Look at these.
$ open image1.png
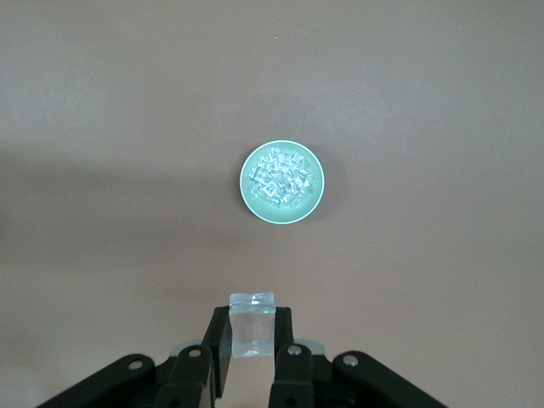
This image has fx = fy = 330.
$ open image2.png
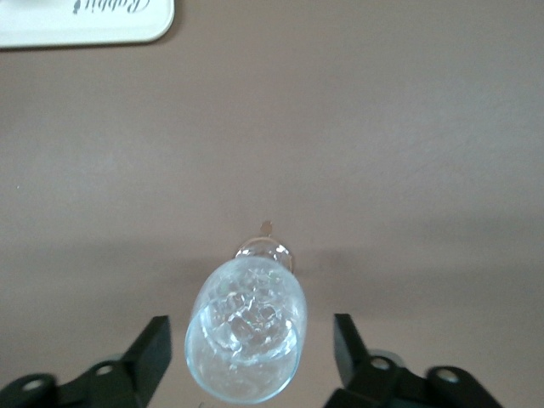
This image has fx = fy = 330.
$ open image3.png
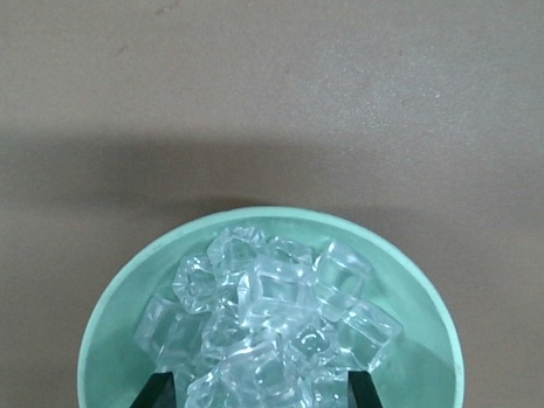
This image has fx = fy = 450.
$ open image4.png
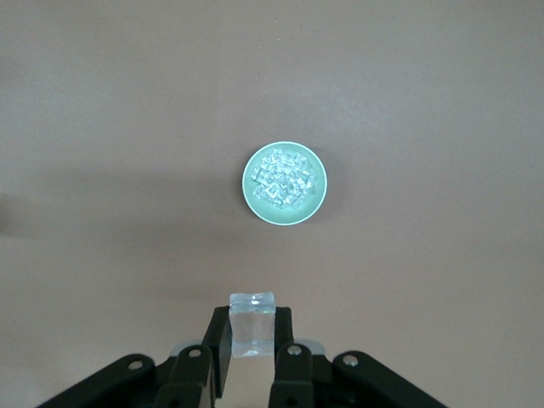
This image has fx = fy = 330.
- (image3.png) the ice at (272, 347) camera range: 18 cm
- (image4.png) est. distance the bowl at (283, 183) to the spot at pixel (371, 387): 46 cm
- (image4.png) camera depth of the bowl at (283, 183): 55 cm
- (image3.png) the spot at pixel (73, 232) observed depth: 20 cm
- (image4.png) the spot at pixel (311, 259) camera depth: 60 cm
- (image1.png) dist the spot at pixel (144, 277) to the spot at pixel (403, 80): 58 cm
